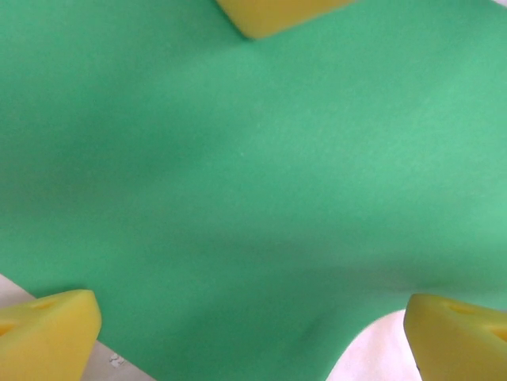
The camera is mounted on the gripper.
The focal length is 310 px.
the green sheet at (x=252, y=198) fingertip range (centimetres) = 3.5
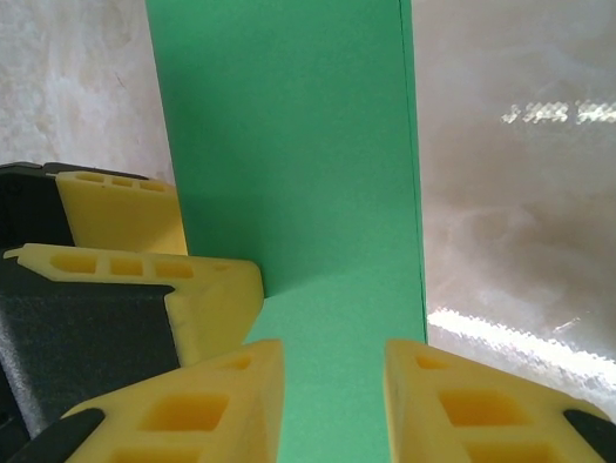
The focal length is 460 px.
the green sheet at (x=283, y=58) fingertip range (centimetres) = 7.4
